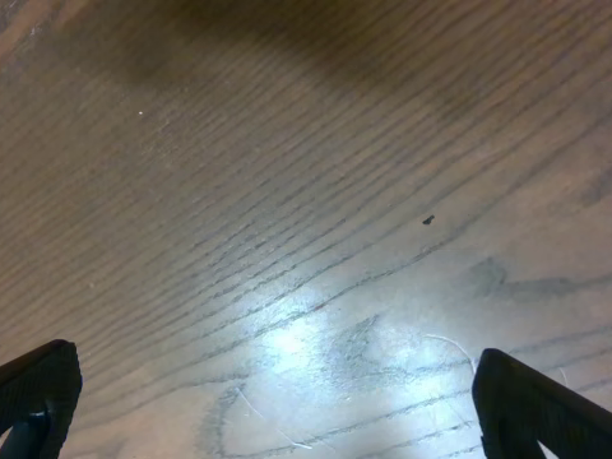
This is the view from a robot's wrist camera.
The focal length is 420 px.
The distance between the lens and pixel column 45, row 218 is 18.5 cm.
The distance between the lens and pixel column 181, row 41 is 16.3 cm.
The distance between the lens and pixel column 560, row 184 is 17.8 cm.
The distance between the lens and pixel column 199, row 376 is 20.9 cm.
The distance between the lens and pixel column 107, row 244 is 18.9 cm.
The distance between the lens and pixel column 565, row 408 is 7.0 cm.
